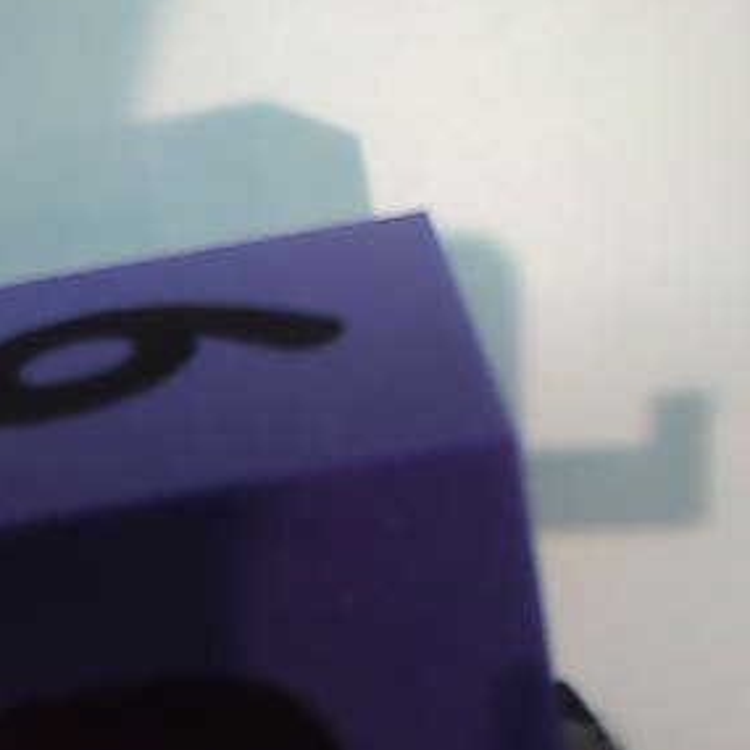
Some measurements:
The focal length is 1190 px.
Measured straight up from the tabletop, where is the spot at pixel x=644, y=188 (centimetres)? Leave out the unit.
0.0
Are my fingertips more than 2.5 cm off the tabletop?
yes
